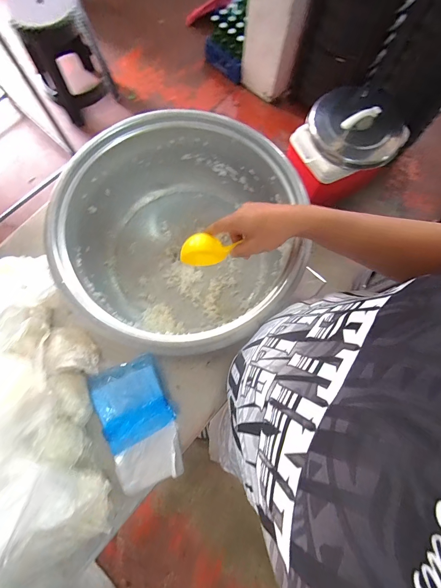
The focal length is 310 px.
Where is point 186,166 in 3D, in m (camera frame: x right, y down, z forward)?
(-0.075, -0.281, 0.673)

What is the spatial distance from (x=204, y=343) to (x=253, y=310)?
0.304 feet

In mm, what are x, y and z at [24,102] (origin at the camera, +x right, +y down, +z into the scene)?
(-1051, -1030, 1640)

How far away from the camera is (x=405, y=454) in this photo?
6.17 inches

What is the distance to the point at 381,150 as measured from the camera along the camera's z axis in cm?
122.1

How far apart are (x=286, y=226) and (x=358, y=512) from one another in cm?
35.7

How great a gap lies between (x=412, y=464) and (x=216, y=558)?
148.3 cm

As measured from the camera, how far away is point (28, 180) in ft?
5.546

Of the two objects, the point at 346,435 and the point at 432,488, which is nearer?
the point at 432,488

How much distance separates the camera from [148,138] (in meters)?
0.591

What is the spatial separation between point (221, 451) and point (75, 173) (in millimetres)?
578

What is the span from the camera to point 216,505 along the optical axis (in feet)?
4.122

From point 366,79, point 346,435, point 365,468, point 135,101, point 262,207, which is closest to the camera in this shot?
point 365,468

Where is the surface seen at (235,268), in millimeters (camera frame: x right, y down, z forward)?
(33, -56, 671)

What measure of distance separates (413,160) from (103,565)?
2471 millimetres

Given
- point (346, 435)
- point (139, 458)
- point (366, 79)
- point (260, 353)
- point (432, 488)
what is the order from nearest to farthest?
point (432, 488)
point (346, 435)
point (260, 353)
point (139, 458)
point (366, 79)

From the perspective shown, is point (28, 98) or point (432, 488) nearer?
point (432, 488)

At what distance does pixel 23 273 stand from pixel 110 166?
283 mm

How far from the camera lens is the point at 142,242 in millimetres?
689

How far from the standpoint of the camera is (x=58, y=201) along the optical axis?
0.511 metres

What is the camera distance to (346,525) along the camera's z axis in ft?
0.501

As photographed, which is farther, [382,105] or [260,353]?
[382,105]

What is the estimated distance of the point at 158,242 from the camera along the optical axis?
2.257ft
